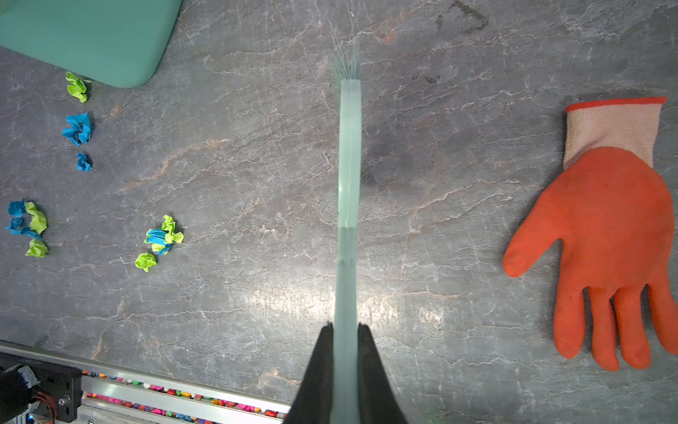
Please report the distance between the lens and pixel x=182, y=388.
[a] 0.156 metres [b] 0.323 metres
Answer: b
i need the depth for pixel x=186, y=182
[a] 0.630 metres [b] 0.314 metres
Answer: b
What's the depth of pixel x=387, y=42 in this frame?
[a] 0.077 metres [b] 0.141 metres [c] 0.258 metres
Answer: c
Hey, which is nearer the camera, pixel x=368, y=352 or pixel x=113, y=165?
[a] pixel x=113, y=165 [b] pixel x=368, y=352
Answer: b
